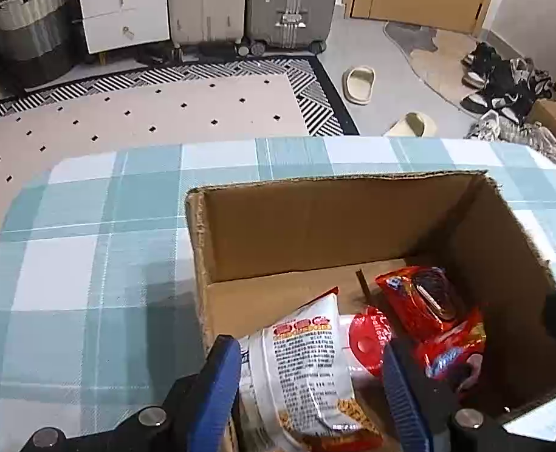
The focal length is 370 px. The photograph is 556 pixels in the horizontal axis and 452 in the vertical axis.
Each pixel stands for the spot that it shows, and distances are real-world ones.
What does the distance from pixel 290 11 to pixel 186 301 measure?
4.726 ft

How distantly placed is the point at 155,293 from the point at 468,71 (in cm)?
217.8

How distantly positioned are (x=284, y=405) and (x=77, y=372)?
0.179 m

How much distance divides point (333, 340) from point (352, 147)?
28.9 cm

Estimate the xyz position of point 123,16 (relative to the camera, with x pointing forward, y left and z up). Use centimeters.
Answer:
(126.1, 64.4, 85.7)

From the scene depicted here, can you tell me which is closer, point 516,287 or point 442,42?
point 516,287

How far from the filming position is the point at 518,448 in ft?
0.197

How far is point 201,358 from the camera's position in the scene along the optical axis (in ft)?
0.904

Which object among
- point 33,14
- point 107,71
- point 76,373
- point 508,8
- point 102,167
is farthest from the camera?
point 508,8

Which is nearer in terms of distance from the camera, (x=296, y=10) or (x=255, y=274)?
(x=255, y=274)

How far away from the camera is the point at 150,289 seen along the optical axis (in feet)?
1.020

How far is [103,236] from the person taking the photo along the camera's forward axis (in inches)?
13.48

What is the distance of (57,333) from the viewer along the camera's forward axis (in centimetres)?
27.5

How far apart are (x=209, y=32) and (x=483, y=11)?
6.718 feet

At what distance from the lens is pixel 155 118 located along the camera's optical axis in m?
1.387

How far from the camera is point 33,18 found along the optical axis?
121.0 cm

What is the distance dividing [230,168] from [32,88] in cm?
178.8

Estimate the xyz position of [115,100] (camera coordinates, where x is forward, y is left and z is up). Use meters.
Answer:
(1.484, 0.724, 0.560)

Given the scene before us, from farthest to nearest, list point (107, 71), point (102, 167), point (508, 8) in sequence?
1. point (508, 8)
2. point (107, 71)
3. point (102, 167)

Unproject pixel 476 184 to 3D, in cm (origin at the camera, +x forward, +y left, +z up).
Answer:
(25.7, -15.1, 3.4)

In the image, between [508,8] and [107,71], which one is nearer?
[107,71]

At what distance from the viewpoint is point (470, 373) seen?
0.227 metres

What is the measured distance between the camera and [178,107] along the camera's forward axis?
4.765 ft
